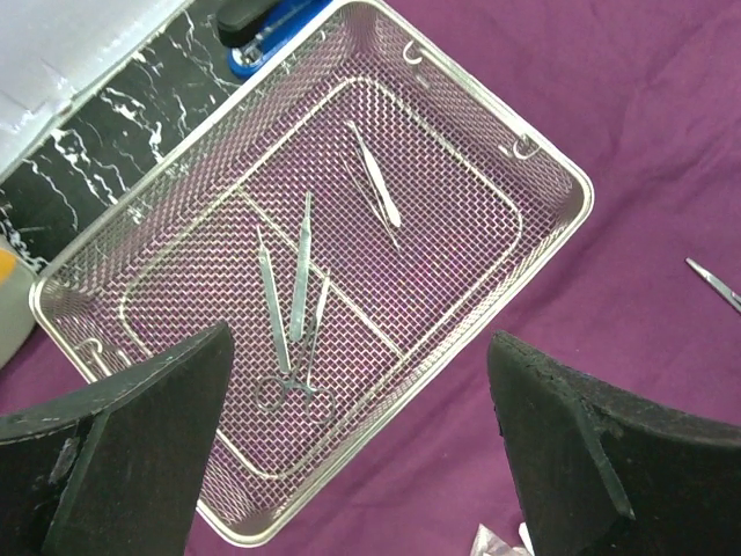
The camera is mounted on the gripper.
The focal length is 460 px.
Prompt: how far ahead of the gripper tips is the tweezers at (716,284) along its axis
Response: ~15.3cm

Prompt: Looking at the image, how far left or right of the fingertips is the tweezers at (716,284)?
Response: 28.9cm right

